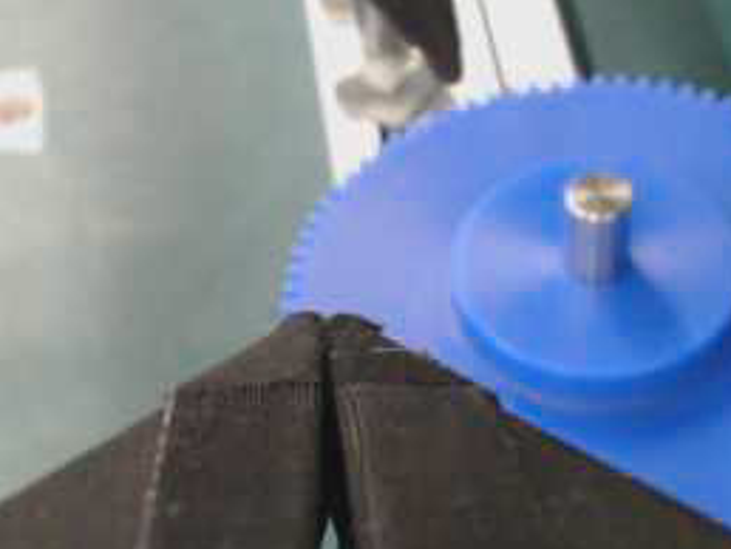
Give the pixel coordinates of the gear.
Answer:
[627,324]

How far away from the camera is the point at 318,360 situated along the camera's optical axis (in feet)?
0.47

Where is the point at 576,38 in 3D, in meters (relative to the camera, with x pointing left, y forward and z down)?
(-0.056, 0.491, -0.063)

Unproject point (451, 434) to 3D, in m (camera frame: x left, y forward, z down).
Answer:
(-0.006, 0.123, 0.011)

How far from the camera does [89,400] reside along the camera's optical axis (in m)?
0.42

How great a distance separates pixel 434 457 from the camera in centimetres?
11.9

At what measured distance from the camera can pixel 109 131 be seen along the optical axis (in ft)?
1.57

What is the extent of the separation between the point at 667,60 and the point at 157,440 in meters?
0.38

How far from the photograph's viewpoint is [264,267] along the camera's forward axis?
442mm

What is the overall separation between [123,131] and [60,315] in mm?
64

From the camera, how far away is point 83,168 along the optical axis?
0.47 metres

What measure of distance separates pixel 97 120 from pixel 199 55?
0.04m

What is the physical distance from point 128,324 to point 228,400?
309 mm

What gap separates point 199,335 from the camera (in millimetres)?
430

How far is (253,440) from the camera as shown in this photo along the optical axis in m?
0.12
